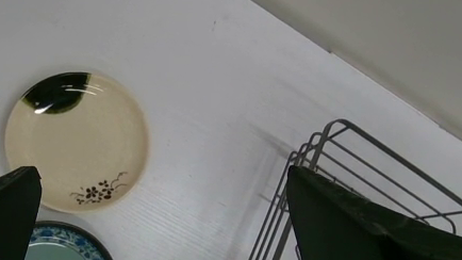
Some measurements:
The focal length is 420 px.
Which way should the cream plate @ column 78, row 126 slide to reach the farther side edge of the photo, right or left?
1: right
2: left
1
Suppose you trimmed away the right half of the picture. Would most of the cream plate @ column 78, row 126 remain?
1: yes
2: no
1
